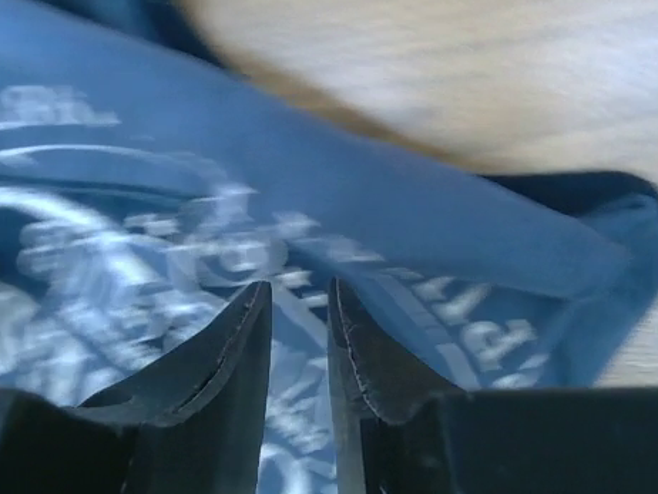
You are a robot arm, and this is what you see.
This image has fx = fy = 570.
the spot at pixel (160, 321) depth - 8.0 inches.
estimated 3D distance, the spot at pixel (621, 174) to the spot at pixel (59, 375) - 8.5 inches.
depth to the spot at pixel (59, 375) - 8.7 inches.
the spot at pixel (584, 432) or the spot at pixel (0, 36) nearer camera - The spot at pixel (584, 432).
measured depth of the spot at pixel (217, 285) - 7.6 inches.
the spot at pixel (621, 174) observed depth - 6.9 inches.
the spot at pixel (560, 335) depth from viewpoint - 6.9 inches.
